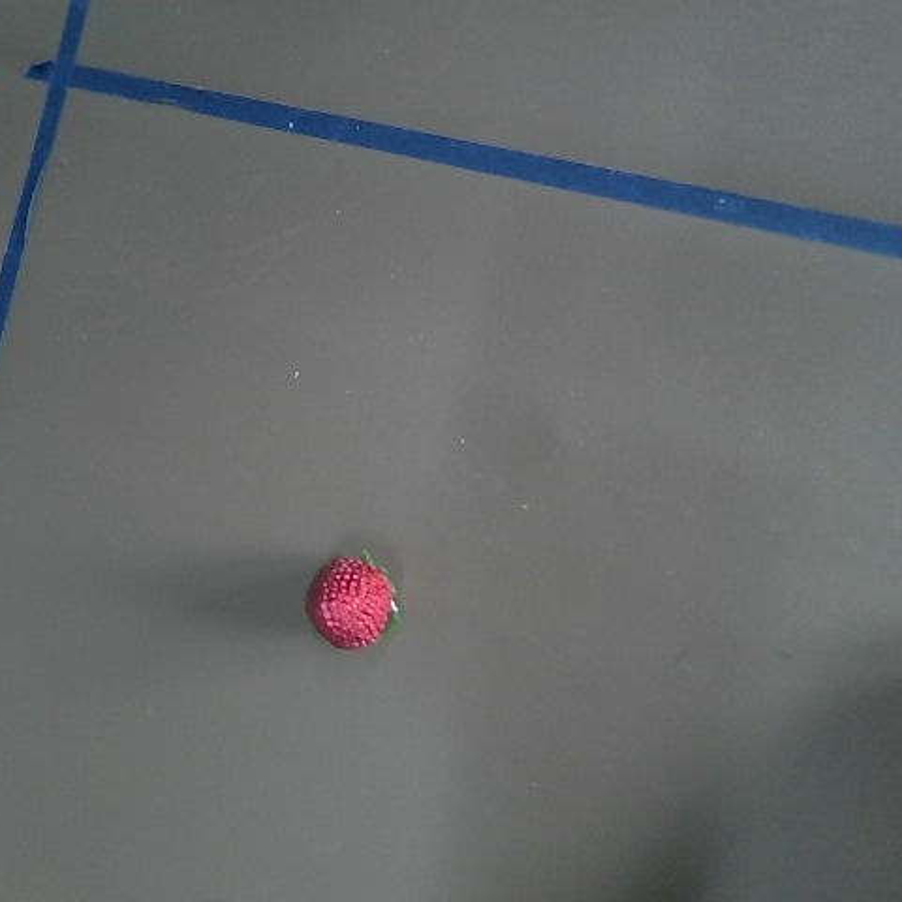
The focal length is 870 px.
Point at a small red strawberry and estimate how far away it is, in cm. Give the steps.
Position in the image: (350, 600)
Endpoints: (320, 570), (384, 634)
Size in pixels = √((384 − 320)² + (634 − 570)²) = 91 px
Physical size ≈ 3.2 cm
Depth = focal length × physical size / size in pixels = 870 × 3.2 / 91 = 30.6 cm
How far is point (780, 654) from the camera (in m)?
0.282
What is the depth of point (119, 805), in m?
0.354
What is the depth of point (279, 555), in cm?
33.6
